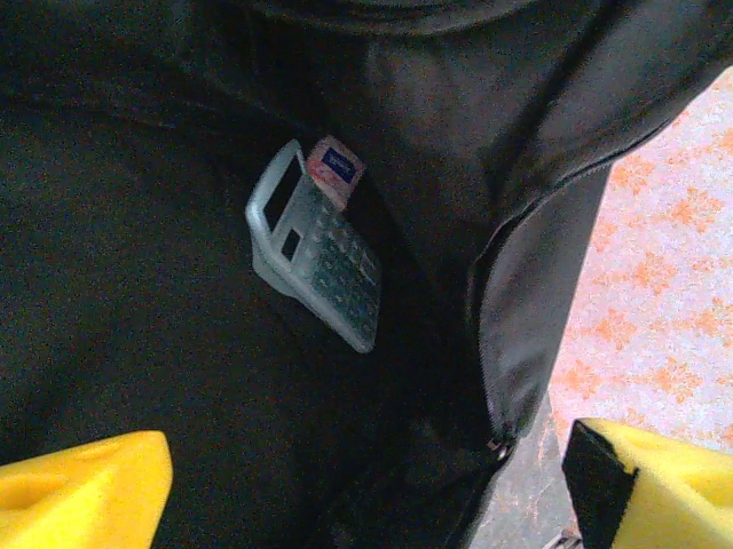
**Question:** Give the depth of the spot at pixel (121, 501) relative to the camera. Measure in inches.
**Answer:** 3.0

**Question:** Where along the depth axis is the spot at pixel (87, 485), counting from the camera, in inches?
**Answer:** 2.7

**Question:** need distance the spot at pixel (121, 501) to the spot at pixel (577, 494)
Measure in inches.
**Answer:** 3.4

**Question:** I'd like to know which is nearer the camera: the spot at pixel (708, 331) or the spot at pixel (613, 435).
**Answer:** spot at pixel (613, 435)

